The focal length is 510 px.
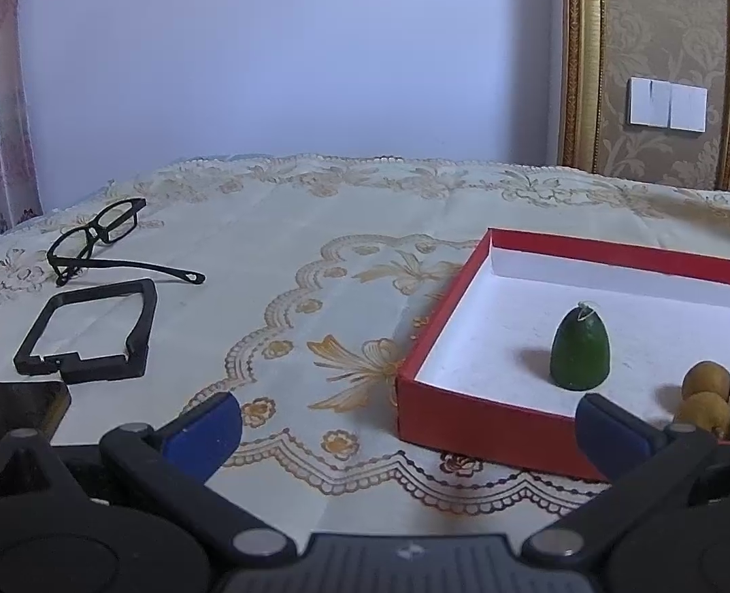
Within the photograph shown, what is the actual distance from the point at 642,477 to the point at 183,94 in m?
1.075

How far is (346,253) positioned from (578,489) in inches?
10.59

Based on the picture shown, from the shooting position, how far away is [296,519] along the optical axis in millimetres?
175

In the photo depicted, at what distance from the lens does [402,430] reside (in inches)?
8.19

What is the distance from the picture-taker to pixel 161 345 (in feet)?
0.943

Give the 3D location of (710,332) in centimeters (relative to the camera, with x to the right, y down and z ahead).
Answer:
(21.3, 2.5, 26.1)

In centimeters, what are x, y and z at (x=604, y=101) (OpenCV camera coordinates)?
(42.8, -35.2, 79.4)

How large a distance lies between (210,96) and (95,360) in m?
0.834

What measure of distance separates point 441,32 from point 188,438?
0.932m

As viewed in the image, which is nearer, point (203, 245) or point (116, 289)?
point (116, 289)

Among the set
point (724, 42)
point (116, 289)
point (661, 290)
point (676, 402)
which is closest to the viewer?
point (676, 402)

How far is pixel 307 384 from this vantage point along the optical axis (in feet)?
0.820

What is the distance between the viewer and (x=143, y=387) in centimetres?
25.0

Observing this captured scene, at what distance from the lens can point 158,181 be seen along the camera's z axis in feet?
2.142

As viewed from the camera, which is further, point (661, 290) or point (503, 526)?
point (661, 290)

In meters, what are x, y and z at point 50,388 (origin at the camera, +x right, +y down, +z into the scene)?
(-0.171, 0.051, 0.232)

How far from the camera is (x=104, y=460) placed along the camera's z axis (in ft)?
0.280

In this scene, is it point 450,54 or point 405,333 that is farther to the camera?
point 450,54

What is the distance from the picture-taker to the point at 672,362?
240 millimetres

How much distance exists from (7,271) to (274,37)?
2.309 feet

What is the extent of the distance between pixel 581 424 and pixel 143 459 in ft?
0.360

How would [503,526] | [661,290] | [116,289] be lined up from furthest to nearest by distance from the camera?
[116,289] → [661,290] → [503,526]

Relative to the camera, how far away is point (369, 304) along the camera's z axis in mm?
322
